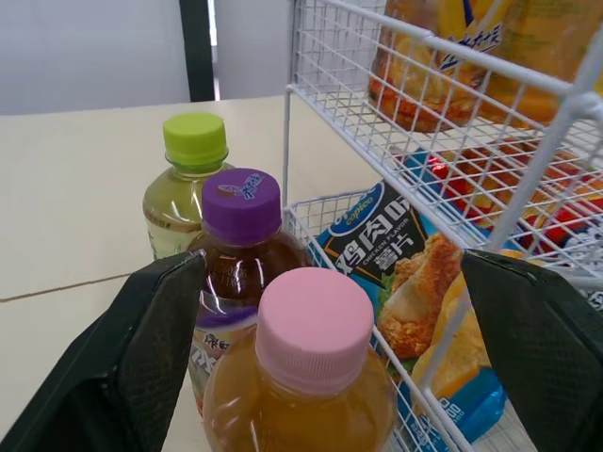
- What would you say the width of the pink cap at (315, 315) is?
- approx. 2.7 centimeters
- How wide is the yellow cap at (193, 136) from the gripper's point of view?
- approx. 2.8 centimeters
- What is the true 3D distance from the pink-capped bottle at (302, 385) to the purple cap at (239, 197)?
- approx. 6.9 centimeters
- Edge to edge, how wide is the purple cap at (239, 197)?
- approx. 2.7 centimeters
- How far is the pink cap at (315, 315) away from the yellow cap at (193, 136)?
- approx. 11.5 centimeters
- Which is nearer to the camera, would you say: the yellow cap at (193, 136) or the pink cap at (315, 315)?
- the pink cap
